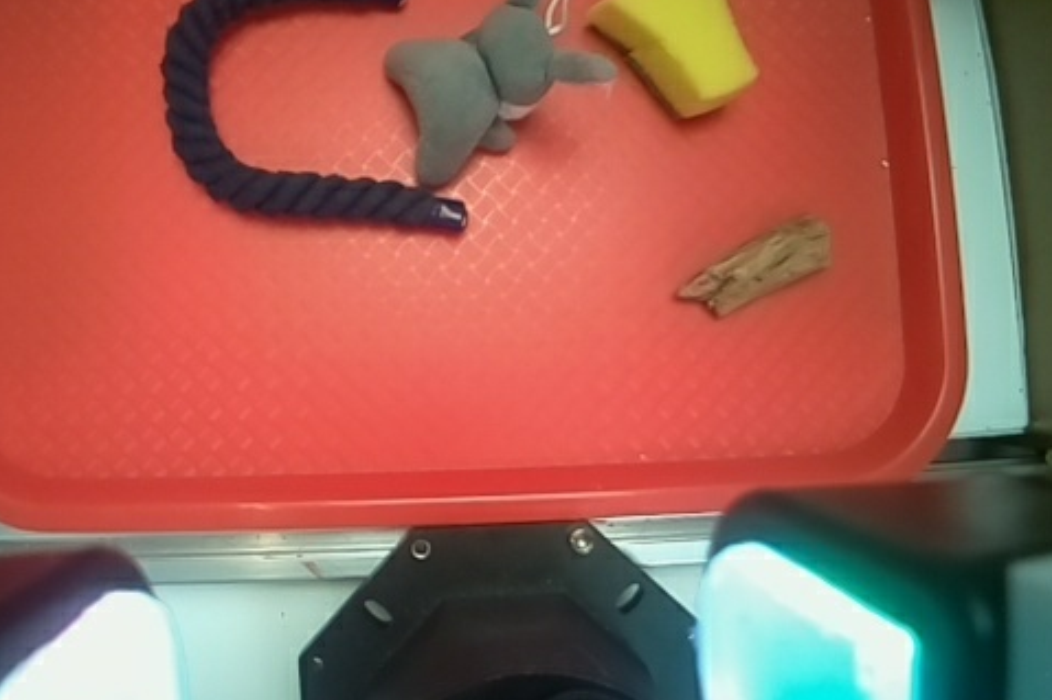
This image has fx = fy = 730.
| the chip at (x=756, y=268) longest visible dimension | 6cm |
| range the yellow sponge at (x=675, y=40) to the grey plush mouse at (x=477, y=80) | 8cm |
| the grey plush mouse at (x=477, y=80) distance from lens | 26cm |
